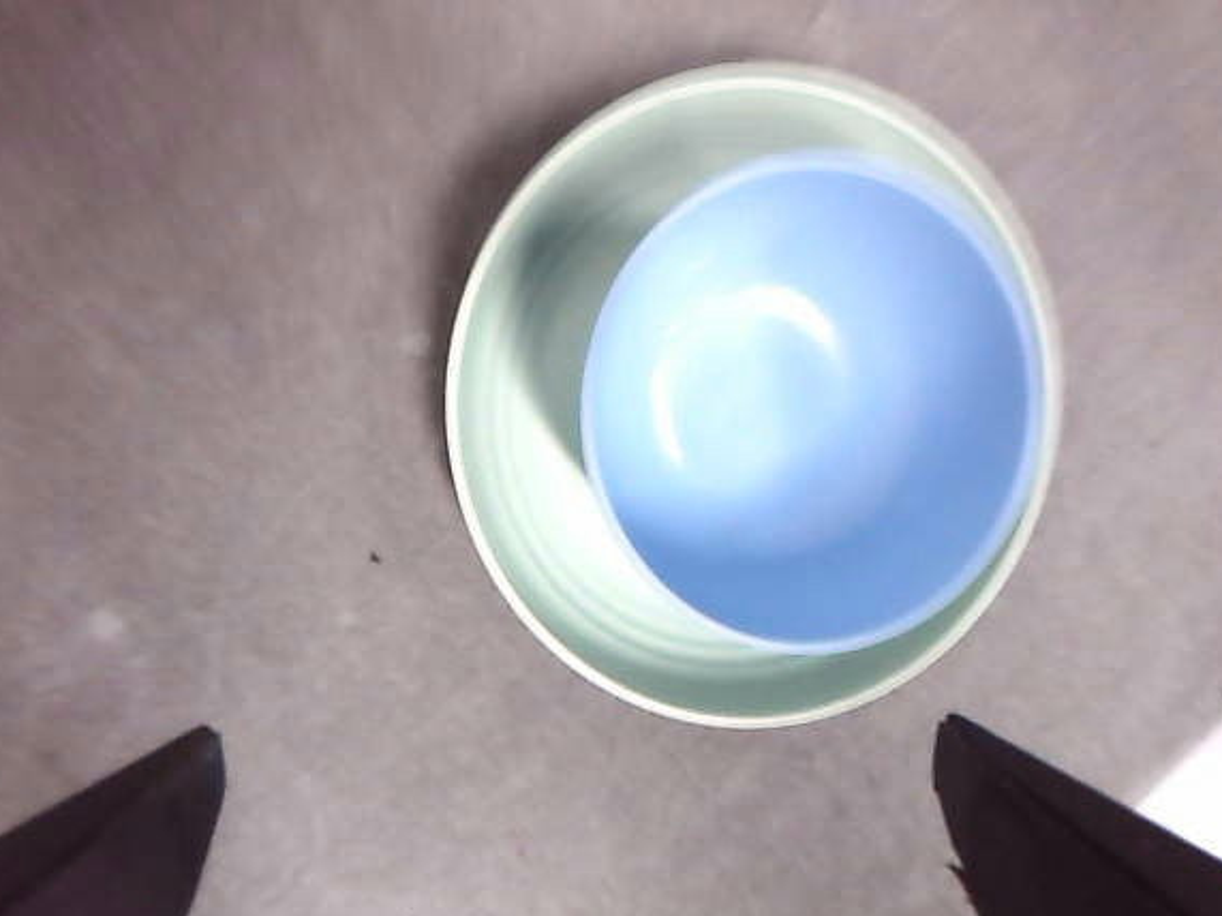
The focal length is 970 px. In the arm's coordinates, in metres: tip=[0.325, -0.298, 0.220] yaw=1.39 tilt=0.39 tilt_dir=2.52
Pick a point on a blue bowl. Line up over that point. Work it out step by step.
Blue bowl: pixel (812, 390)
Going straight down, the gripper lands at: (484, 601)
Offset right in the image ≈ 0.112 m
Offset up in the image ≈ 0.069 m
Image right, in the arm's axes = (cos(yaw), sin(yaw)) = (cos(1.39), sin(1.39)) = (0.180, 0.984)
Image up, in the arm's axes = (-sin(yaw), cos(yaw)) = (-0.984, 0.180)
Move = offset right · image right + offset up · image up = 0.112 · (0.180, 0.984) + 0.069 · (-0.984, 0.180) = (-0.048, 0.123) m
Target = tip + move = (0.325, -0.298) + (-0.048, 0.123) = (0.277, -0.175) m
Distance to move = √((-0.048)² + 0.123²) = 0.132 m
Lined up to begin with (within 0.02 m)? 0.132 ≥ 0.02, so no
